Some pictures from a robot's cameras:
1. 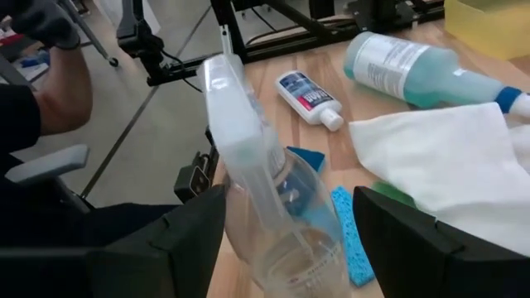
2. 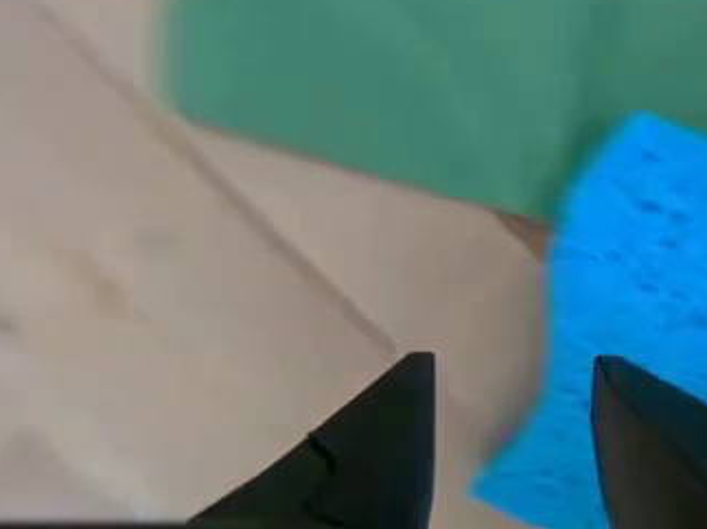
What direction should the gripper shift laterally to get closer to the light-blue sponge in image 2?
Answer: right
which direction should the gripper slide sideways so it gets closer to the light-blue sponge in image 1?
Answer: right
